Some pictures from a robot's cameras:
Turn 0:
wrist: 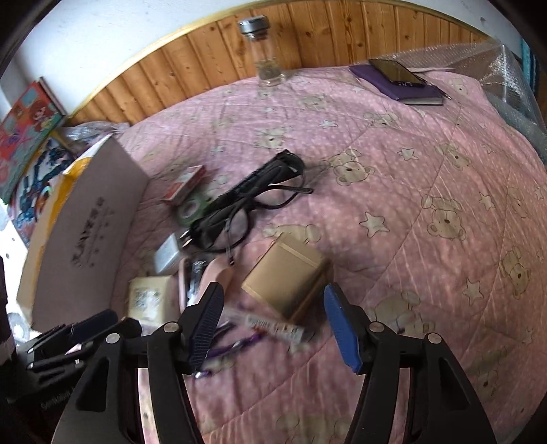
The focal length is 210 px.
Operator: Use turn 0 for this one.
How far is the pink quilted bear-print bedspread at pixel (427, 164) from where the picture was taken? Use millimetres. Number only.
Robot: 206
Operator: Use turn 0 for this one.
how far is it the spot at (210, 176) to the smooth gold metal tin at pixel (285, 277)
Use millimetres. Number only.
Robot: 204
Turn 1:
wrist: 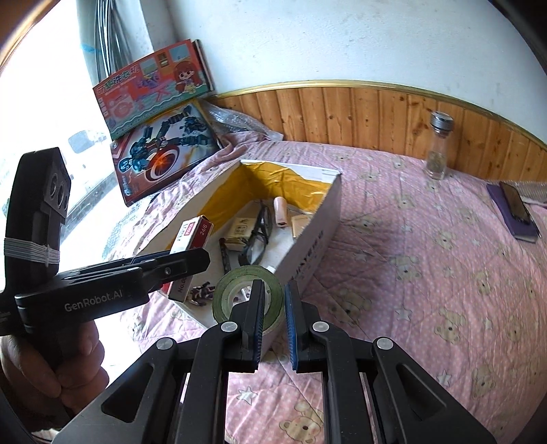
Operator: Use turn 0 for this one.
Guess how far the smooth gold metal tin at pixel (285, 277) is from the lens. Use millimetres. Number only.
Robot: 141
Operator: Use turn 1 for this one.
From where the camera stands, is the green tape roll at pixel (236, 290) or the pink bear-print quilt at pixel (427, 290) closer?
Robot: green tape roll
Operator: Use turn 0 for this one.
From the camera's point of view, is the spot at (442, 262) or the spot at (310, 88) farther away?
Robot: spot at (310, 88)
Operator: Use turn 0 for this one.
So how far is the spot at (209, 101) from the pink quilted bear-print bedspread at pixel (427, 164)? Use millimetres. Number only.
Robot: 506
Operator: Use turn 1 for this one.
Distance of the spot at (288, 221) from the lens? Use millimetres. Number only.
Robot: 444
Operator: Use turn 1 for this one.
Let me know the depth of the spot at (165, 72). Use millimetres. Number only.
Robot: 603
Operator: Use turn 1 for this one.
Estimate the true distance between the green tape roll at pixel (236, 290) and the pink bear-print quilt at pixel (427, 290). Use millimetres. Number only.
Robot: 311
